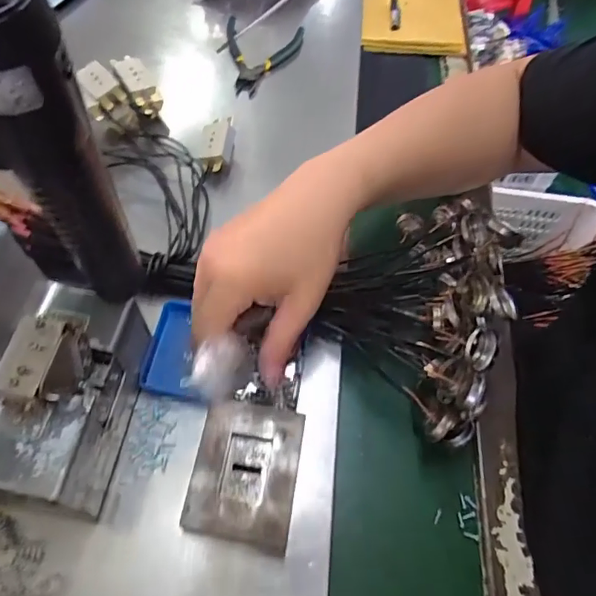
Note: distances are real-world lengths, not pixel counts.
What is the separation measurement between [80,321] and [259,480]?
14.8 centimetres

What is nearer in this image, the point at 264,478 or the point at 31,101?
the point at 31,101

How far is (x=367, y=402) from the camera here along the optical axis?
38.6 centimetres

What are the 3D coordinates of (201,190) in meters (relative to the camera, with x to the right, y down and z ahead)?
(-0.091, -0.101, 0.462)

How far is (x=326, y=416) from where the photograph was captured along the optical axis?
374 mm

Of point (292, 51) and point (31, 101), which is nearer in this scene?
point (31, 101)

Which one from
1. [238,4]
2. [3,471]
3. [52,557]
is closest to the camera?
[3,471]

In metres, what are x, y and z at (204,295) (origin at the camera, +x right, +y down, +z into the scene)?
(-0.058, -0.002, 0.312)

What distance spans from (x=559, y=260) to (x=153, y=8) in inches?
36.49

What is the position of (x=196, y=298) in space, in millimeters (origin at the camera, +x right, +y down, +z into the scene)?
(-64, 0, 314)

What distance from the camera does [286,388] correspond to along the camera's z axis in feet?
1.213

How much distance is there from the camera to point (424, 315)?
0.377 m

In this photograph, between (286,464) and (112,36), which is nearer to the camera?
(286,464)

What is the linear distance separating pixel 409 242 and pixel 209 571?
0.287 meters

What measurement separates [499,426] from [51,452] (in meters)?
0.305

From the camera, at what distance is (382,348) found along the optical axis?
0.379 m

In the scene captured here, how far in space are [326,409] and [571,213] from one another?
3.497 ft

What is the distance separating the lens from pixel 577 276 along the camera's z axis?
40.92 inches

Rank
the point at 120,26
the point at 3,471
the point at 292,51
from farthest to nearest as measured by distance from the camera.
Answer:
the point at 120,26, the point at 292,51, the point at 3,471

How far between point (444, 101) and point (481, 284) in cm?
16.5

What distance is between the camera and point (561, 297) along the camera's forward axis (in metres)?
1.038

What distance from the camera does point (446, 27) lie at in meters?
0.622

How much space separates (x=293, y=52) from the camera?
577 millimetres
